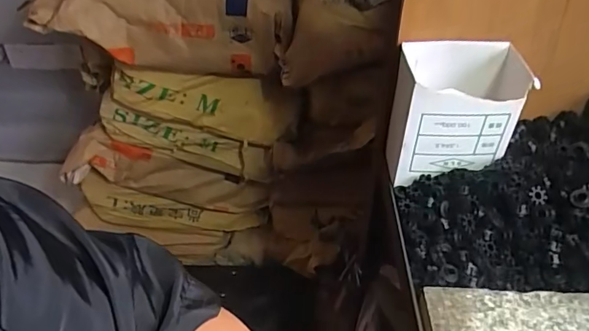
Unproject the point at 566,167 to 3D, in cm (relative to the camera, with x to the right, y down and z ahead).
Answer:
(28.1, 0.2, 49.8)

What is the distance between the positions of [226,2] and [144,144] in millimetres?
455

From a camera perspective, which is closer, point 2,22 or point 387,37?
point 387,37

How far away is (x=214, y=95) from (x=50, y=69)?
0.891 metres

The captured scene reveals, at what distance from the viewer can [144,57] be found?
1010mm

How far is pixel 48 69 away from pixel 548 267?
1.664 metres

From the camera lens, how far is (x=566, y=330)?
407 millimetres

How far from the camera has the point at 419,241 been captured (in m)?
0.484

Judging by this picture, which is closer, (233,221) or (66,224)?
(66,224)

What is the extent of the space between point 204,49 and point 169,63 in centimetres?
9.4

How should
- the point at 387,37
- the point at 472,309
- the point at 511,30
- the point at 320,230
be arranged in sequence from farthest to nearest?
the point at 320,230
the point at 387,37
the point at 511,30
the point at 472,309

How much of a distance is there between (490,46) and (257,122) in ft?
2.164

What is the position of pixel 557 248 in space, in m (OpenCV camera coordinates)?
(0.243, 0.076, 0.446)

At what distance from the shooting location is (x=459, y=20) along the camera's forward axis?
1.650ft

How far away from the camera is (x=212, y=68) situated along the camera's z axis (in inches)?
40.03

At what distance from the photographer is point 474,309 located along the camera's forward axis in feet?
1.378

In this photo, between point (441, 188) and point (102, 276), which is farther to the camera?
point (441, 188)

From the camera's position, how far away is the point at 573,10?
491mm

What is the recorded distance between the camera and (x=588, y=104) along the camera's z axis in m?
0.567

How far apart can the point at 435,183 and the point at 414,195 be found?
1.06 inches

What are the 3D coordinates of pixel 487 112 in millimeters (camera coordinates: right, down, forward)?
(195, -54, 483)

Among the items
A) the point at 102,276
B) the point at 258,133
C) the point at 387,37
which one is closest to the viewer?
the point at 102,276

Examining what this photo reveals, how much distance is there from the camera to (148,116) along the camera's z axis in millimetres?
1137
